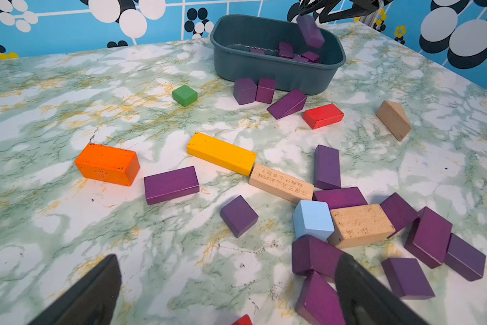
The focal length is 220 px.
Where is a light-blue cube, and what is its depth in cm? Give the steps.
Pixel: (311, 219)
Opposite edges: (312, 235), (315, 201)
Size in the image = sqrt((315 - 312)**2 + (235 - 201)**2) = 34 px
Real size ~ 3.3 cm
Depth = focal length * real size / size in the image = 220 * 3.3 / 34 = 21.4 cm
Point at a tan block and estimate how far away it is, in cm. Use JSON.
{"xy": [360, 225], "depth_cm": 22.4}
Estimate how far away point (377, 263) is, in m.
0.229
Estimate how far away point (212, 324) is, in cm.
18.6
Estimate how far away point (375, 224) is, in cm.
22.6
